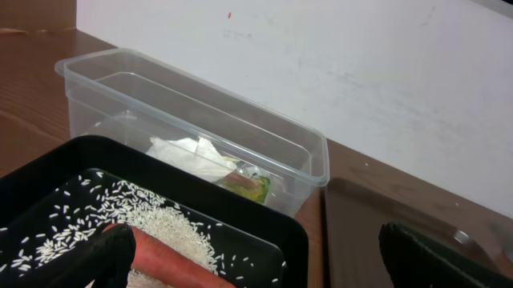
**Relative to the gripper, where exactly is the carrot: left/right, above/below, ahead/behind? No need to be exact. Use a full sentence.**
For the tool tip to get to the carrot, move it 8 cm to the left, 11 cm down and 8 cm forward.

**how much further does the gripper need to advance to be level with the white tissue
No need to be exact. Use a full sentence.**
Looking down the gripper's axis, the fingertips are behind the white tissue by 20 cm.

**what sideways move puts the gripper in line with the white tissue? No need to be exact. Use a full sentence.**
To be in line with the white tissue, the fingertips should slide 7 cm to the left.

